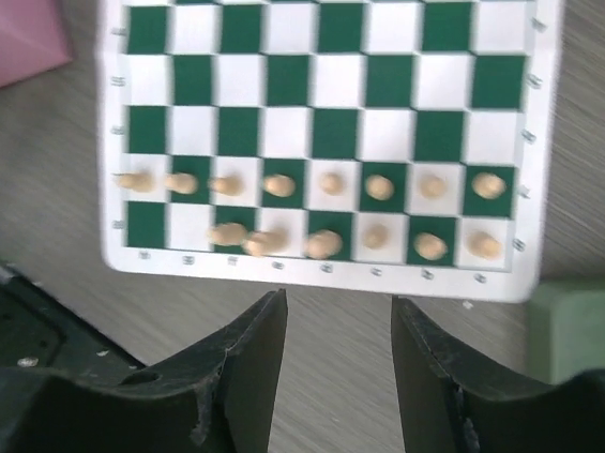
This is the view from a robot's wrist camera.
Q: Is the green tray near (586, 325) still farther away than 3 cm along the line the tool tip is pointing? Yes or no?
A: Yes
Q: Find the depth of the chessboard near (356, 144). Report lengths in centimeters.
A: 30.1
Q: Report fingertip-to-pink box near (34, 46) range. Report lengths in centimeters.
A: 31.2
Q: On which side, left or right, of the fingers is the chessboard?
A: right
Q: Tell me whether the green tray is left or right of the end effector.
A: right
